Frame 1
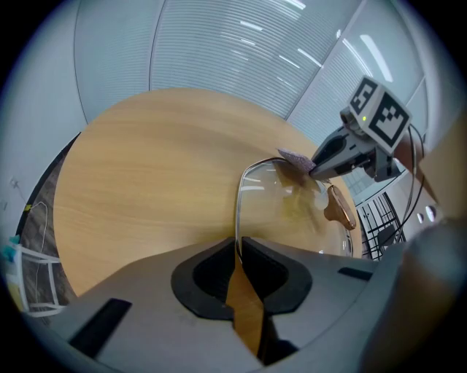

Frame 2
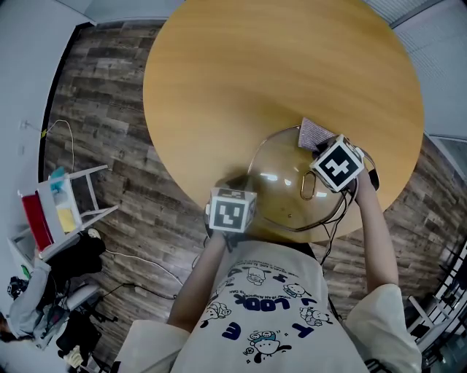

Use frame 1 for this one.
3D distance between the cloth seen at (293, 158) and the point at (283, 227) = 13 cm
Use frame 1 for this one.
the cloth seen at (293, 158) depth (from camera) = 20 cm
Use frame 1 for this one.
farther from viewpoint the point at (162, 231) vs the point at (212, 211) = the point at (212, 211)
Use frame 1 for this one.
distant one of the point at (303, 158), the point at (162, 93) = the point at (162, 93)
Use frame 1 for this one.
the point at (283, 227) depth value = 15 cm
